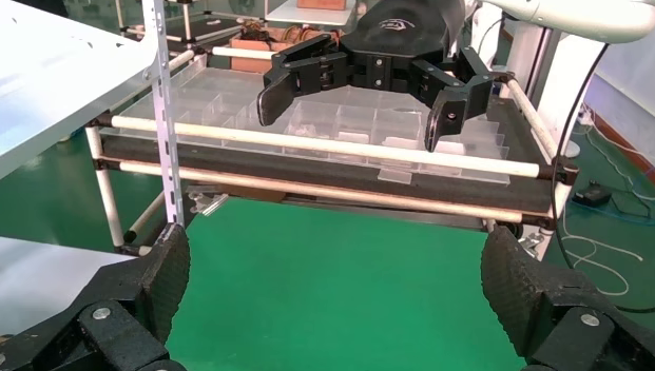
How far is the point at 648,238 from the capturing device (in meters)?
2.192

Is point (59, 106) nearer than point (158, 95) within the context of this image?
Yes

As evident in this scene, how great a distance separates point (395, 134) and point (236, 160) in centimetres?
38.5

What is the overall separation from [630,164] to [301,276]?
9.515ft

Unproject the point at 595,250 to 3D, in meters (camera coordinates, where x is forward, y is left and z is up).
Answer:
(2.083, -1.209, -0.295)

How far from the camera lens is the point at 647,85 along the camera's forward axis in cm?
282.6

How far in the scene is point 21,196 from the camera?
2.120 metres

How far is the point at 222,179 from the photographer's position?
1.042 m

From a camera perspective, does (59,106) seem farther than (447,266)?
No

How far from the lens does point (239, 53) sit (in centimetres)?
158.7

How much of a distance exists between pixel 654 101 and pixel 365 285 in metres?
2.845

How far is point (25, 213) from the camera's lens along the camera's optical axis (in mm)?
2019

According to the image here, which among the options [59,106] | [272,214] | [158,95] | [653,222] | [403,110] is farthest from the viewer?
[653,222]

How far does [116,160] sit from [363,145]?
1.934ft

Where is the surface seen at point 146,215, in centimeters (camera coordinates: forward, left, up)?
(140.0, 56.3, -9.4)

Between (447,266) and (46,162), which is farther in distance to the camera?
(46,162)

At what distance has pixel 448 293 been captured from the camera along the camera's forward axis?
0.679 meters

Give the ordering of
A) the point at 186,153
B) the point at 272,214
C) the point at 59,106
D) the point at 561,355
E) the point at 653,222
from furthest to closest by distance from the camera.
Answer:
the point at 653,222
the point at 186,153
the point at 272,214
the point at 59,106
the point at 561,355

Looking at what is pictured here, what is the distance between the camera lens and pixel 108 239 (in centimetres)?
190.8

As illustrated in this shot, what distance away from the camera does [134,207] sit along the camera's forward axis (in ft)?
6.646

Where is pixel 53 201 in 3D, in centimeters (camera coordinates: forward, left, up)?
(210.7, 129.1, -7.7)

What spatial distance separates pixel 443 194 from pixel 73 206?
1.808 meters

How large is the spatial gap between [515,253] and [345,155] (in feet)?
3.037
